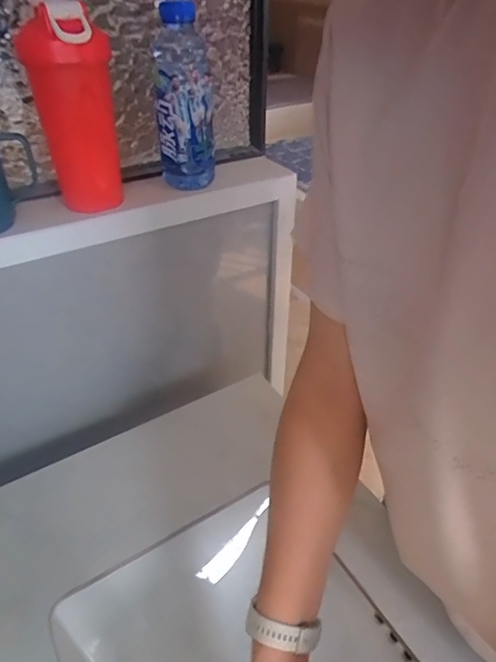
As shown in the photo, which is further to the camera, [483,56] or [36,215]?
[36,215]

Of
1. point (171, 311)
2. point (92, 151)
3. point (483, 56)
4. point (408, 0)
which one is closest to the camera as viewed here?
point (483, 56)

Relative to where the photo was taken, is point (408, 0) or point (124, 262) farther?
point (124, 262)

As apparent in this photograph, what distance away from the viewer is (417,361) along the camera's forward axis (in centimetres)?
30.0

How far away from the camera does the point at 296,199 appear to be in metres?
0.742

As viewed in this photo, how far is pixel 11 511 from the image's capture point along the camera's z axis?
611 millimetres

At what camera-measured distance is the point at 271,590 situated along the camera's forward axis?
1.428ft

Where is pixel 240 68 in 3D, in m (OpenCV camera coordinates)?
(-0.011, -0.399, 0.702)

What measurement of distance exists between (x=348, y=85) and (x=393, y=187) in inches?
2.56

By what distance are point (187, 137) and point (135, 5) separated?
0.174 metres

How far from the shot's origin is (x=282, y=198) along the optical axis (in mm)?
729

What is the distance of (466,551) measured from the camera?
31.5cm

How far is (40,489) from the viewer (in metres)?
0.642

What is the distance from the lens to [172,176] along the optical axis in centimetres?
68.8

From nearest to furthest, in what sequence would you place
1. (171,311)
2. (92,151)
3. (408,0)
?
(408,0), (92,151), (171,311)

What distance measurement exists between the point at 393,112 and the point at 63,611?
1.894ft

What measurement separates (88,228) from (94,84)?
0.164 meters

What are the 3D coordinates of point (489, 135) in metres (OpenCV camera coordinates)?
(0.108, -0.087, 0.206)

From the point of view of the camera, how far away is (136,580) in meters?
0.557

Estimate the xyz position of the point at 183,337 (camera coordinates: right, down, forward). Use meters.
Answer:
(-0.123, 0.012, 0.895)

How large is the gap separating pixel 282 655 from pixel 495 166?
43.2 centimetres

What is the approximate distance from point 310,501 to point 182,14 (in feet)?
1.832

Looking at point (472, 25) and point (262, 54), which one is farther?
point (262, 54)
